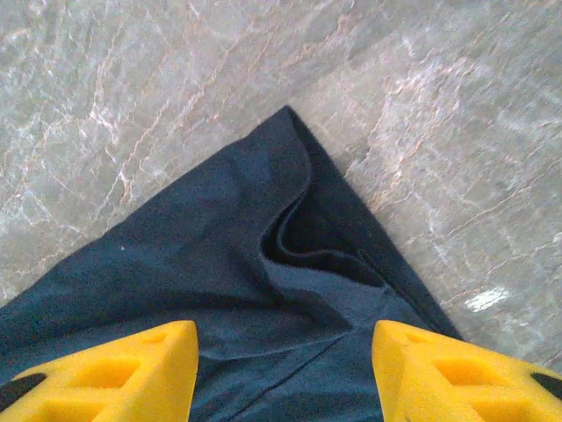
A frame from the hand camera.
Q: Please say if the dark navy cloth garment at (260, 248) is on the left or right of the tool.
A: left
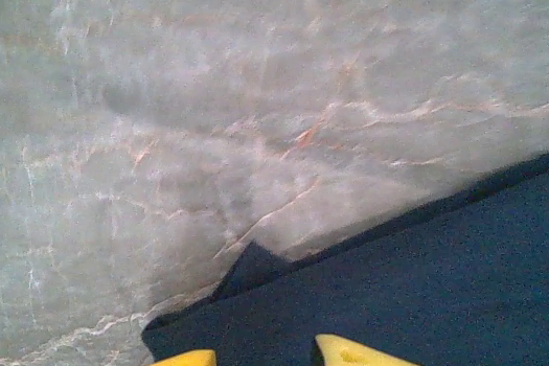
Q: Please say if the navy garment at (473, 288) is on the left or right of the tool.
A: right
